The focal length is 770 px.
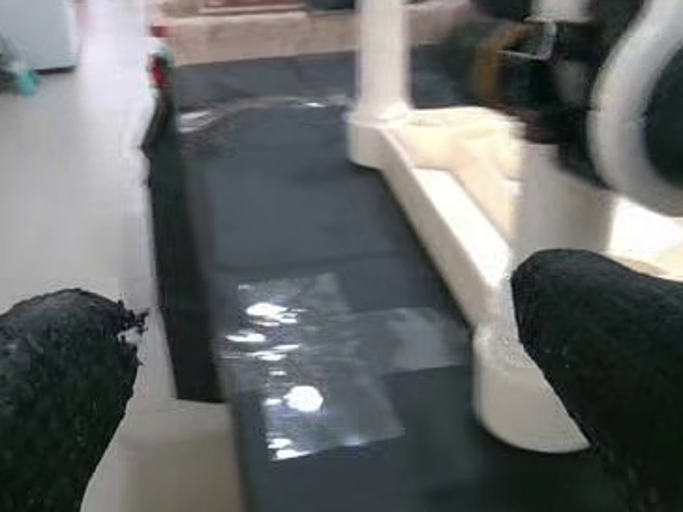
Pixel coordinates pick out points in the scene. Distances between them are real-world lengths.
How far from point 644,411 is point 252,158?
0.58 m

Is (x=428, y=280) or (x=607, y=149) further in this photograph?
(x=428, y=280)

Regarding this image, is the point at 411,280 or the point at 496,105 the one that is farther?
the point at 411,280

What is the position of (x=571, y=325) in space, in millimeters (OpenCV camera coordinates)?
(26, 8, 89)

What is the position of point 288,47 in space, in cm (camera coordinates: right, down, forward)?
(-8.9, -34.7, 126.3)

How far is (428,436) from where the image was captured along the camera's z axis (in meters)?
0.33

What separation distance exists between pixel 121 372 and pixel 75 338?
13 millimetres

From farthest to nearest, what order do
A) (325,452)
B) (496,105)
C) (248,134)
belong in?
(248,134)
(325,452)
(496,105)

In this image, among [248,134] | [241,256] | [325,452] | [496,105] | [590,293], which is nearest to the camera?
[590,293]

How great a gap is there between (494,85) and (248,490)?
0.582 feet

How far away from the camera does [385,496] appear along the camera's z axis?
29.4cm

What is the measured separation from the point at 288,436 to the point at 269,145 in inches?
14.97

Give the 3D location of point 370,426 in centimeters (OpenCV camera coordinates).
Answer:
(1.2, 7.3, 33.1)

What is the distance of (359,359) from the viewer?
14.88 inches

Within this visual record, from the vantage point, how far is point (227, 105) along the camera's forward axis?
76.6 cm

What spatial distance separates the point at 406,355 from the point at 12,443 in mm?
318

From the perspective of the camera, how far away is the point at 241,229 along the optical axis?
1.688 feet

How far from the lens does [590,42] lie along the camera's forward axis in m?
0.22

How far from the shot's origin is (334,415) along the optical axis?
0.34m

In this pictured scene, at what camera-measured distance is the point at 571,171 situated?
25.5cm

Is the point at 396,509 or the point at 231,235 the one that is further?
the point at 231,235

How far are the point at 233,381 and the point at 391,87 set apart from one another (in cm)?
30.0

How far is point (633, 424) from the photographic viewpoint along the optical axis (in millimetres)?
78
